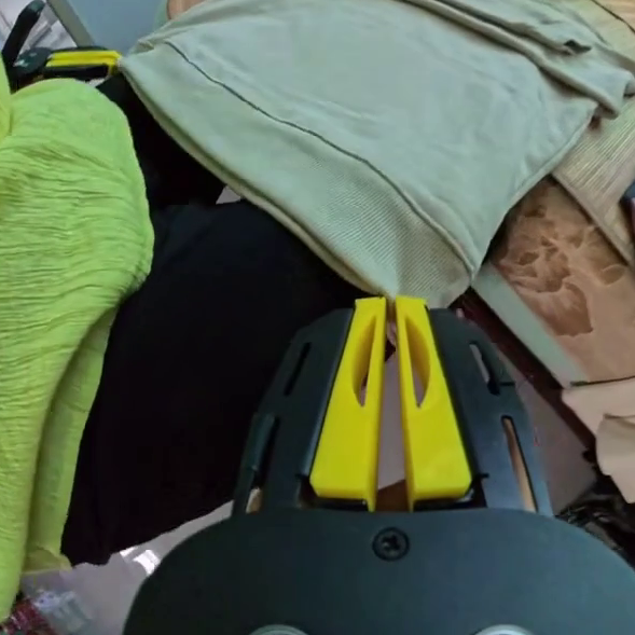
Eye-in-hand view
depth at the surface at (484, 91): 8.2 inches
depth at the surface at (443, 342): 3.5 inches
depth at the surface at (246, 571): 1.7 inches
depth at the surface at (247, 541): 1.9 inches
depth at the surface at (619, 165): 7.1 inches
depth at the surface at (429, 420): 2.7 inches
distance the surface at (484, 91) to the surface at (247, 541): 13.6 inches
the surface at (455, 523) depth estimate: 1.7 inches
